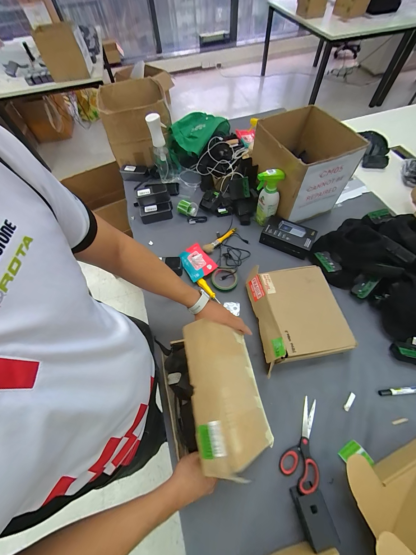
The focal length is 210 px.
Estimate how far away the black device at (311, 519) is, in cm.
43.8
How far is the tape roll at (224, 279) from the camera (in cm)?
74.4
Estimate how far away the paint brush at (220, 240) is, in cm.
82.4
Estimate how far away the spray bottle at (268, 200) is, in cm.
77.7
